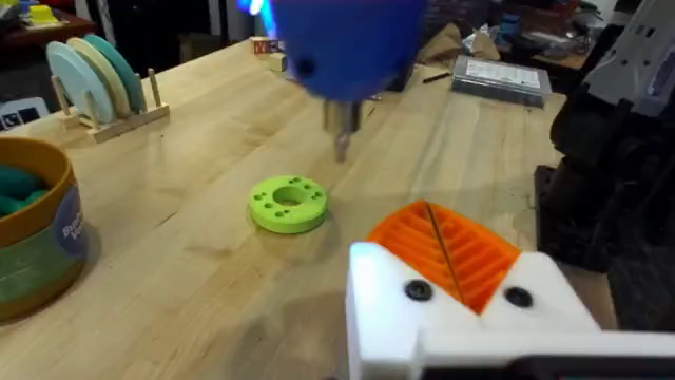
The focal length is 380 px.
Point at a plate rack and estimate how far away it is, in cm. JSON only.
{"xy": [103, 133], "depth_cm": 53.1}
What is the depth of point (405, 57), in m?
0.10
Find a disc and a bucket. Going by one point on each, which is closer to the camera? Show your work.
Disc: pixel (287, 203), depth ≈ 44.8 cm
Bucket: pixel (31, 243), depth ≈ 27.9 cm
Comparison: 27.9 < 44.8
Answer: bucket
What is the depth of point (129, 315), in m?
0.32
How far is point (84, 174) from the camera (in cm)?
46.6
